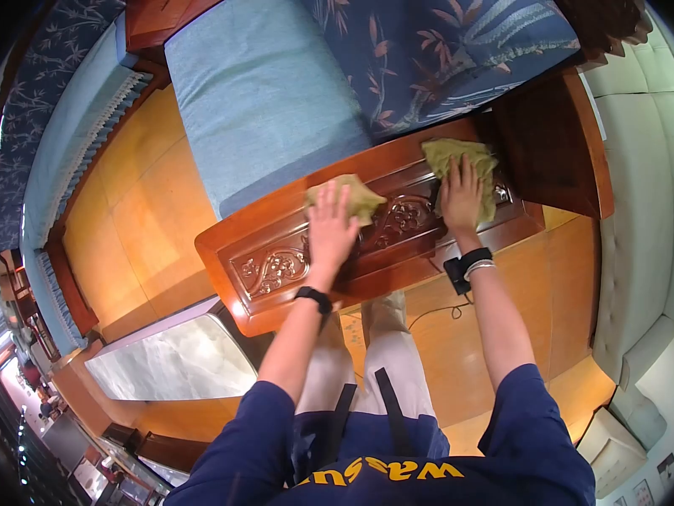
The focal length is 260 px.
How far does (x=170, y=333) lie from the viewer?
0.869 metres

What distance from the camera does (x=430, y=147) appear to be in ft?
1.454

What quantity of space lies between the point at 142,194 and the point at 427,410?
1689 millimetres

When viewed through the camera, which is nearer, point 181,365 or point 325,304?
point 325,304

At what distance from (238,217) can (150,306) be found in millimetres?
1477

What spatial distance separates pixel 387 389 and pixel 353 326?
2.459 ft

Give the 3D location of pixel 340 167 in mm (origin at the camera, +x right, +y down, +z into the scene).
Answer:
(7, -170, 498)

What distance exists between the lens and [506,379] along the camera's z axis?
0.767ft

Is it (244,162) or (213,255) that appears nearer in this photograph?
(213,255)

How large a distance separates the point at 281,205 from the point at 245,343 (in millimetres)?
585

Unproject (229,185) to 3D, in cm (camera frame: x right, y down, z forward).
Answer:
(-31.1, -19.5, 68.7)

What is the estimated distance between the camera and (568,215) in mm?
1004

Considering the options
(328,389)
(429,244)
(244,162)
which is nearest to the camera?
(429,244)

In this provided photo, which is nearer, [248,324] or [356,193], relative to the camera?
[356,193]

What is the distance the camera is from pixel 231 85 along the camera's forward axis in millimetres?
600

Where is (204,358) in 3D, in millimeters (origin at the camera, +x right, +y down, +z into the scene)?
(-549, 428, 903)

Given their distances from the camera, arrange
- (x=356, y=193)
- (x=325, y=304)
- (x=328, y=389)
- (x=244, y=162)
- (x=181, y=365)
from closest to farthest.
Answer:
1. (x=325, y=304)
2. (x=356, y=193)
3. (x=328, y=389)
4. (x=244, y=162)
5. (x=181, y=365)

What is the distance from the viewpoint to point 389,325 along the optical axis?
83.6 centimetres

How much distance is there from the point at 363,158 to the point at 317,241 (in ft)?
0.615

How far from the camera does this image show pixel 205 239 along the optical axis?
57.2 cm

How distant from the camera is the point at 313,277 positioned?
446 millimetres

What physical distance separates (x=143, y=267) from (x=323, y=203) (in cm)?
153.3

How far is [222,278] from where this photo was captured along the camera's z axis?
0.594 meters
